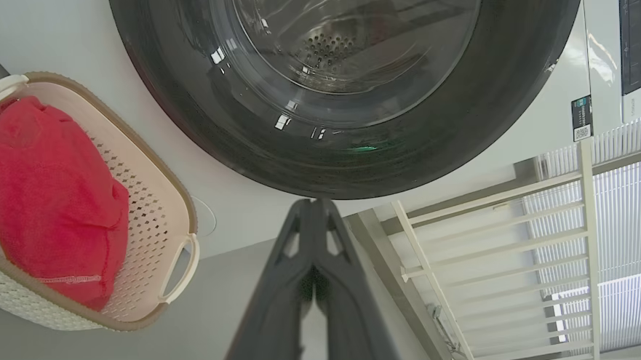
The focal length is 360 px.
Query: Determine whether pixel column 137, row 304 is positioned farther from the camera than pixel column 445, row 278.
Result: No
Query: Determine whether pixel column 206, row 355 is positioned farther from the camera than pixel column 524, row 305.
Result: No
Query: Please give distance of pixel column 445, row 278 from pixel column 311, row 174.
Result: 174.3 centimetres
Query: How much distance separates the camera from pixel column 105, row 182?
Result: 43.3 centimetres
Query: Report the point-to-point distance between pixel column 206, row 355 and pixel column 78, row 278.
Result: 35.1 centimetres
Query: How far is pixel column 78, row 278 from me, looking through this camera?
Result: 41.5 centimetres
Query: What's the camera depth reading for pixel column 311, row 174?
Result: 49.9 centimetres
